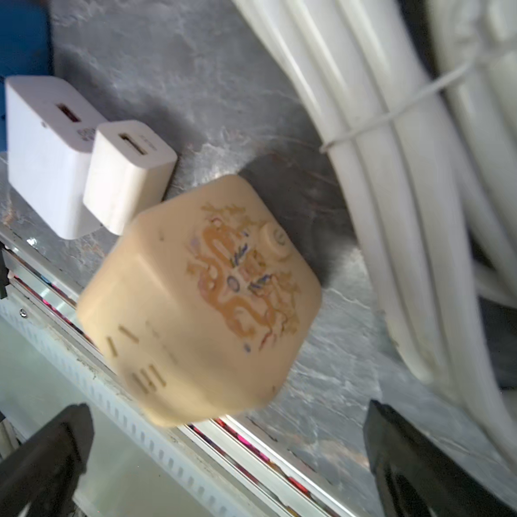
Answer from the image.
How much does the wrist need to advance for the fingertips to be even with the small white charger? Reply in plain English.
Roughly 1.8 inches.
What depth would a depth sensor at the camera report for the cream cube-shaped plastic plug? Reply in plain English.
The cream cube-shaped plastic plug sits about 2.8 inches away.
Which horizontal and vertical shift centers the end effector on the cream cube-shaped plastic plug? Reply in plain English.
0.3 inches left and 1.9 inches up to line up with the cream cube-shaped plastic plug.
